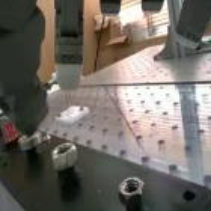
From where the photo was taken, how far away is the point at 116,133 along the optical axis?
223mm

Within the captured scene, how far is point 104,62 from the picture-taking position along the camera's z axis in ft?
11.166

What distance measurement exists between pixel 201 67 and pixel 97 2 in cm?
331.5

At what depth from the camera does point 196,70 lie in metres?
0.348

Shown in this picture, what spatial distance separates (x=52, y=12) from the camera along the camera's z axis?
2787 mm

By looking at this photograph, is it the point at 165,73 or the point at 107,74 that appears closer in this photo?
the point at 165,73

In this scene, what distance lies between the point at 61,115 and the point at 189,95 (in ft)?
0.577

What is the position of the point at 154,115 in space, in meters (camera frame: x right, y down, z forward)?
(0.055, 0.008, 0.236)

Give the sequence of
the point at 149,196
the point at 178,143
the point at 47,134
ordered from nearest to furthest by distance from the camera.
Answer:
the point at 149,196 < the point at 178,143 < the point at 47,134

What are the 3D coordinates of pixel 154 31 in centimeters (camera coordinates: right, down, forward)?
(67.6, -77.8, 281.8)

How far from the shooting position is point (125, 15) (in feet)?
10.165

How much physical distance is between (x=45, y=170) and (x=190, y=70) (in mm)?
281

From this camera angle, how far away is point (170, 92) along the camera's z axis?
0.286 m

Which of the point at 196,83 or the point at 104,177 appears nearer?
the point at 104,177

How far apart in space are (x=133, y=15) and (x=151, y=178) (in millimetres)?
3080

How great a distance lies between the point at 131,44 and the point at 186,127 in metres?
2.900

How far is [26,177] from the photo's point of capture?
180mm

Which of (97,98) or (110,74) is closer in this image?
(97,98)

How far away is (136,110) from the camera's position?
0.264m

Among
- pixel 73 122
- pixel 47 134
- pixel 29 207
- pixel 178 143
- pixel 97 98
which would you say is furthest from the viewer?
pixel 97 98

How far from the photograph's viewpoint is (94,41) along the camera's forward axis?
3.370 metres

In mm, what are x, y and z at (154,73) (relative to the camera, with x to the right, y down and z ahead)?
(97, -49, 409)

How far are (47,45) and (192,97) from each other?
2.725m
